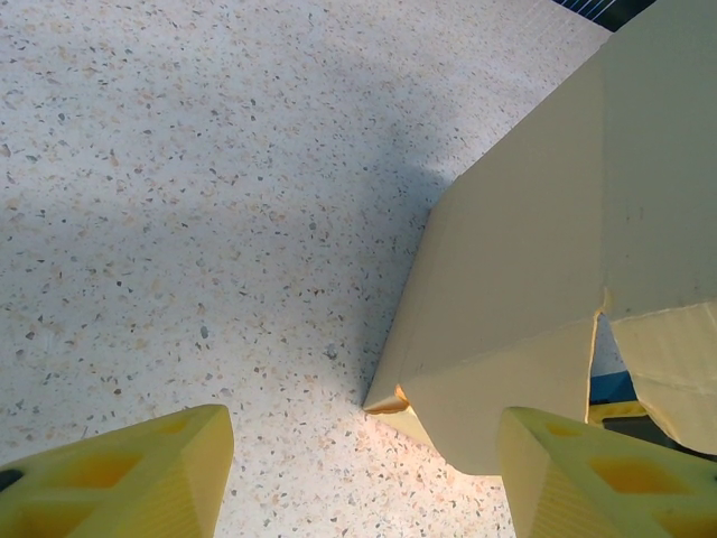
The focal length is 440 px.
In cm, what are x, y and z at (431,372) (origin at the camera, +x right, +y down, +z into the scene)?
(2.9, 4.1, 17.2)

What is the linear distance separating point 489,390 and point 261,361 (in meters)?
0.108

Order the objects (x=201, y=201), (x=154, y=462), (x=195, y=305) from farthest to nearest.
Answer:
(x=201, y=201) > (x=195, y=305) > (x=154, y=462)

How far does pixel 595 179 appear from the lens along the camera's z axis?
0.142 metres

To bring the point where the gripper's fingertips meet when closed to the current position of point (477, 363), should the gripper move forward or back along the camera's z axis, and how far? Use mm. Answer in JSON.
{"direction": "forward", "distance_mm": 56}

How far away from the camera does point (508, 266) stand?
0.163 m

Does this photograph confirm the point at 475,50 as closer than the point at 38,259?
No

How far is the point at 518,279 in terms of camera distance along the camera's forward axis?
15.2 centimetres

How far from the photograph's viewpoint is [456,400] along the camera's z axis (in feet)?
0.528

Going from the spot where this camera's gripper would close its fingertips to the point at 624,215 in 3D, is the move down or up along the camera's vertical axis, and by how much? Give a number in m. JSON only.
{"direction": "up", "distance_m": 0.049}

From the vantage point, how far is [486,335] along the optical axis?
15.1 centimetres

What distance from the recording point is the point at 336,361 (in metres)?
0.226

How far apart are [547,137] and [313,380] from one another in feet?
0.513

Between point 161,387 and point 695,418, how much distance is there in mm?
180

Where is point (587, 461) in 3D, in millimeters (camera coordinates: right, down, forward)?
(36, 30, 67)

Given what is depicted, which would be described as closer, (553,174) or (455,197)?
(553,174)

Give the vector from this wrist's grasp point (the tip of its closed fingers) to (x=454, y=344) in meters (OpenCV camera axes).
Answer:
(0.036, -0.005, 0.075)

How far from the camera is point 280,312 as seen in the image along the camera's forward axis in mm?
220

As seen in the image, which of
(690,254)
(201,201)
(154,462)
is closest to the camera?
(154,462)

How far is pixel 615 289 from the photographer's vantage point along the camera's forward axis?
0.360 feet

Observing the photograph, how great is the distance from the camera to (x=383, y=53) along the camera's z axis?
1.118ft

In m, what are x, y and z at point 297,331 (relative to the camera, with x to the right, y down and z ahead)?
(-0.031, 0.032, 0.221)

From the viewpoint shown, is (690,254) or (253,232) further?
(253,232)

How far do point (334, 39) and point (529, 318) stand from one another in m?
0.267

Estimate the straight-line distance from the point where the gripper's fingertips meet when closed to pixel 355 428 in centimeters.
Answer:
13.2

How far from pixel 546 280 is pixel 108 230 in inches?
7.12

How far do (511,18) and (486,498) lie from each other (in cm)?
48.2
